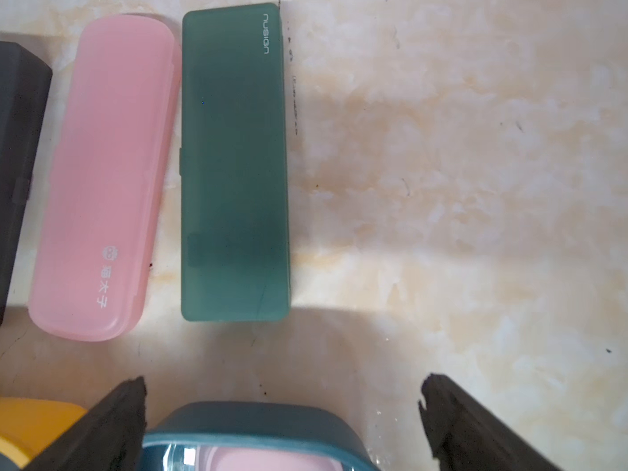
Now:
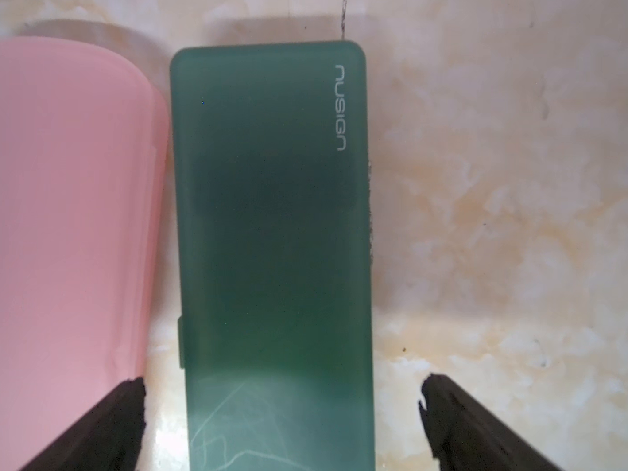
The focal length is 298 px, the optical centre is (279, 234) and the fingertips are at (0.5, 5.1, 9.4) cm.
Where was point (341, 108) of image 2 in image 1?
[266, 34]
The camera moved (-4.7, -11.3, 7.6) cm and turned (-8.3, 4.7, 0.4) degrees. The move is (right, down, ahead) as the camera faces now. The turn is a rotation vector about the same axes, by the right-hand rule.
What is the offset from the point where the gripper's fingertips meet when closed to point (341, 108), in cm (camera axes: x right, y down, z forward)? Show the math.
Match in image 1: (266, 34)
Lens distortion: small, but non-square pixels can throw off triangulation
Depth ~ 10.5 cm
Right of the camera ~ 2.2 cm
Down from the camera ~ -4.1 cm
From the fingertips = (right, down, depth) - fingertips = (2.2, -4.1, 10.5) - (0.5, 5.1, 9.4) = (1.7, -9.2, 1.1) cm
Is that point where the fingertips would close? no
